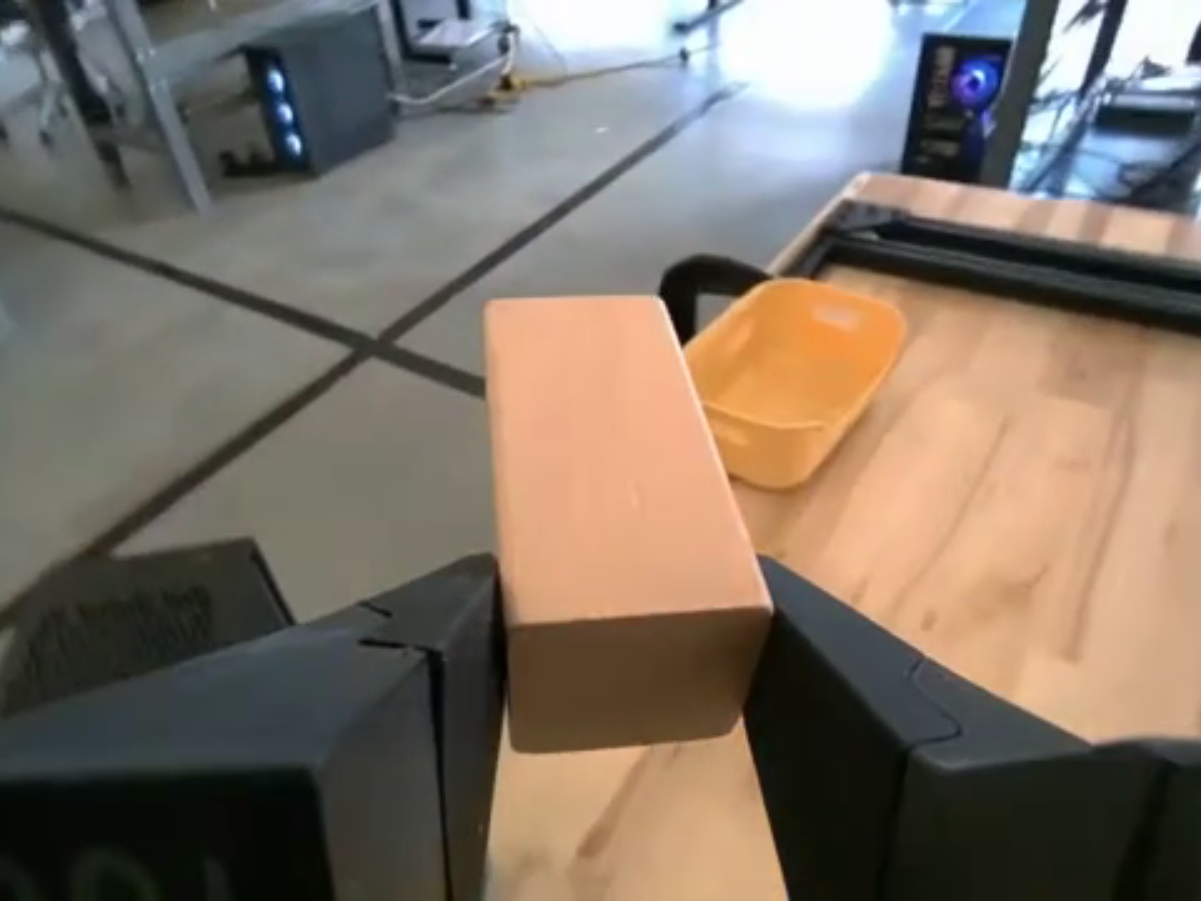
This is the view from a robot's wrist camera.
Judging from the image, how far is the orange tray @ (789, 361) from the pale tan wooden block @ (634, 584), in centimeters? 52.1
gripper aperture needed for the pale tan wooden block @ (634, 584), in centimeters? 2.8
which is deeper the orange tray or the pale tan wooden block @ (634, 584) orange tray
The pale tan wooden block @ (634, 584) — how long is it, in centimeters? 6.5
